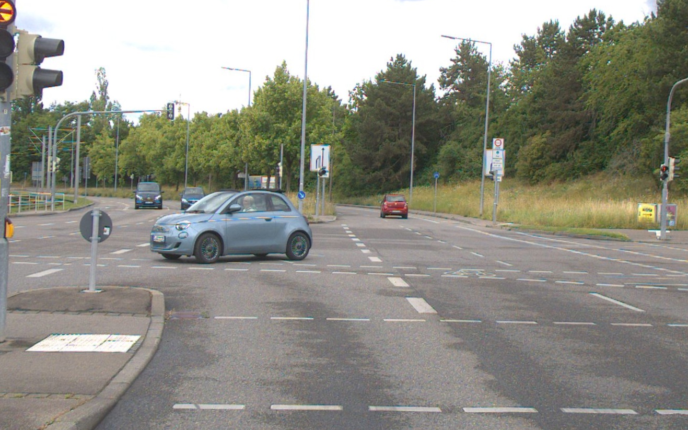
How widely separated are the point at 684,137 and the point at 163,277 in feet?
139

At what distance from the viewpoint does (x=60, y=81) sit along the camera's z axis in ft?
26.2

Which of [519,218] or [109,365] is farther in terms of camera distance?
[519,218]

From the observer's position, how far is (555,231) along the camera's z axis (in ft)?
118

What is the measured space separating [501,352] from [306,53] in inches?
1405

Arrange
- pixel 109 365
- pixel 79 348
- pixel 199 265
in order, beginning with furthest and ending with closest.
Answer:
pixel 199 265, pixel 79 348, pixel 109 365

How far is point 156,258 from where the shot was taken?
61.9 feet

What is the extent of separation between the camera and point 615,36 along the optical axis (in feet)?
220

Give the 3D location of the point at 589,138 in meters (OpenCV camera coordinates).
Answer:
(21.12, -6.30, 72.48)

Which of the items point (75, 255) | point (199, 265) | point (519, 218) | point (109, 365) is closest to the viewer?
point (109, 365)

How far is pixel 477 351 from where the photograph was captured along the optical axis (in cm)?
815

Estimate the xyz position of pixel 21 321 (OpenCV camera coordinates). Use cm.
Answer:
(-353, 111, 927)

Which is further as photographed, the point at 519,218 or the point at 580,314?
the point at 519,218

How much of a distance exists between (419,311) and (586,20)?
210 ft

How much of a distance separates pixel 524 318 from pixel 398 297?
2.44 meters

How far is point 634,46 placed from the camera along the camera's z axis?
58559 mm

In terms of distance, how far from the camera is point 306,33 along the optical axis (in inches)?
1677

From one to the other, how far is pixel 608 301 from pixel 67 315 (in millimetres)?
7495

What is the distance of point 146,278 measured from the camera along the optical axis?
14190 millimetres

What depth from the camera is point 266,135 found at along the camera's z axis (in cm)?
6125

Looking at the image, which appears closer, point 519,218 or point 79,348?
point 79,348

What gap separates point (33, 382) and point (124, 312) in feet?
11.8

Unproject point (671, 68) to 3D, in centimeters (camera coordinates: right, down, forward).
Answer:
(2104, -900, 5395)
